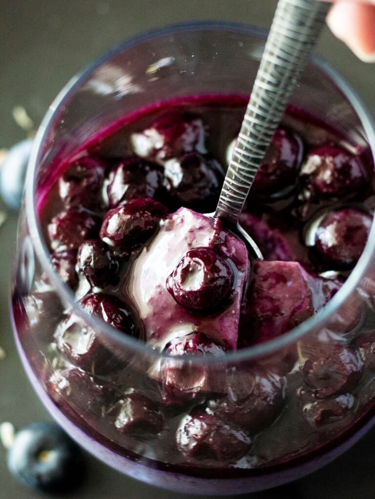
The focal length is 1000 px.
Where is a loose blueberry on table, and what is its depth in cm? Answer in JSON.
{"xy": [46, 459], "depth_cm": 20.5}
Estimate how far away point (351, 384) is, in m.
0.17
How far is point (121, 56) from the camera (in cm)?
18.7
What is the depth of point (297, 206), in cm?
19.6
